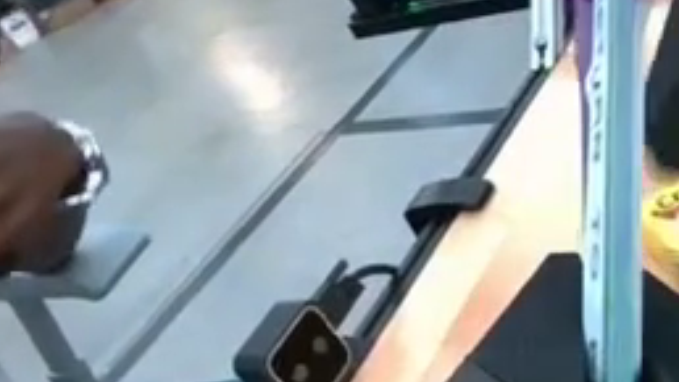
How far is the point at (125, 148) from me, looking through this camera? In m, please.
~3.64 m.
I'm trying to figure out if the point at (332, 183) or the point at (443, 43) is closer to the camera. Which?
The point at (332, 183).
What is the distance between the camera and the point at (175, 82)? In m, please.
~4.06 m.
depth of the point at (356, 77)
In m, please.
~3.10 m.
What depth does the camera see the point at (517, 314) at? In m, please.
~0.08 m.
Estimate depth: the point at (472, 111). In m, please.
~2.46 m.
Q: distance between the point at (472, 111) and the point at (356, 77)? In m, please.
~0.74 m.
